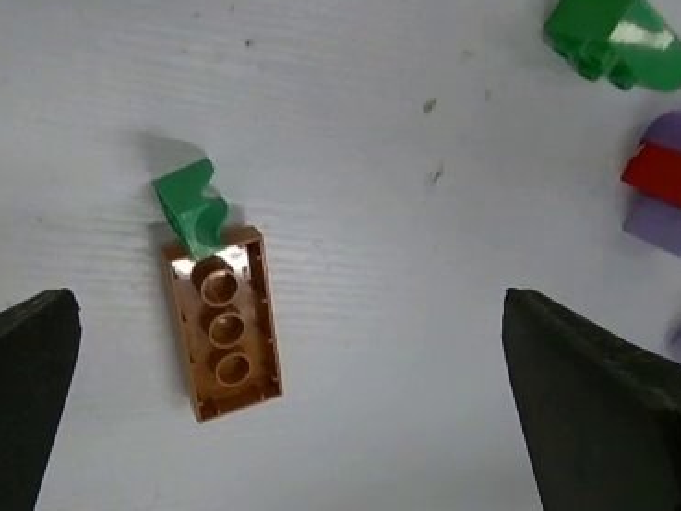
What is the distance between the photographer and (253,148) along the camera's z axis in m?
0.230

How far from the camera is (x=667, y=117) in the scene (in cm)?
30.5

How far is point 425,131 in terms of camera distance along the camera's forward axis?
0.844 ft

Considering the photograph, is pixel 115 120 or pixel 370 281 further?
pixel 370 281

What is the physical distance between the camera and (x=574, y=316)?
0.125 meters

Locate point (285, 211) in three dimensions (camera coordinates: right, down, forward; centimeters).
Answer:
(-1.9, -1.5, 24.4)

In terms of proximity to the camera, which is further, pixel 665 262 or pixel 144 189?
pixel 665 262

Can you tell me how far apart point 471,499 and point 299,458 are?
103mm

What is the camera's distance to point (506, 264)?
0.299 m

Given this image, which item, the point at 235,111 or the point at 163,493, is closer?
the point at 235,111

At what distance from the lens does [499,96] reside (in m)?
0.265

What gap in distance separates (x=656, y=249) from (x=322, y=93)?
0.191 metres

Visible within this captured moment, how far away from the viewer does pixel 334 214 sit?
0.832 feet

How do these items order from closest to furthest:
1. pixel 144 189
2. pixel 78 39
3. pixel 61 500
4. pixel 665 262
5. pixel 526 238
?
pixel 78 39, pixel 144 189, pixel 61 500, pixel 526 238, pixel 665 262

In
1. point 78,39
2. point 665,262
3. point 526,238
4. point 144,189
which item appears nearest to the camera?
point 78,39

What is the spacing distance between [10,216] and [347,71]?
0.373ft

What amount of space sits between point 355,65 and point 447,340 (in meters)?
0.124

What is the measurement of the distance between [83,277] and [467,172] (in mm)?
142

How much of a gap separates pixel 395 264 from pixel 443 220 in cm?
2.5

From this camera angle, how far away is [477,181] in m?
0.276

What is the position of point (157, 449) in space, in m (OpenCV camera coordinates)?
(-0.066, 0.069, 0.259)

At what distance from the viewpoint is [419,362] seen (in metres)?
0.299

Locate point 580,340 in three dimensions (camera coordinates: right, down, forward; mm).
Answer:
(36, 13, 112)
